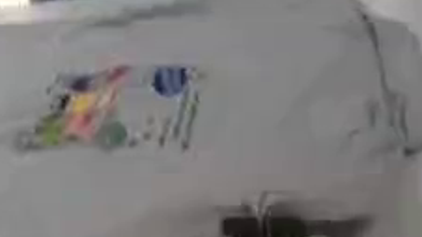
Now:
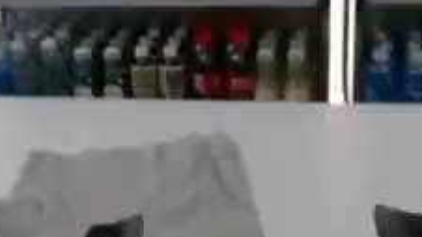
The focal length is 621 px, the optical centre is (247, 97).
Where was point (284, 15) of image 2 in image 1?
out of view
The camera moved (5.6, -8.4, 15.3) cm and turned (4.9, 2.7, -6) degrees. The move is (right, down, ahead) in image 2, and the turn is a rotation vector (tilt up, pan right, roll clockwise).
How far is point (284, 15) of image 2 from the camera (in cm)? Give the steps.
In image 1: out of view, so can't triangulate
Estimated depth ≈ 153.0 cm
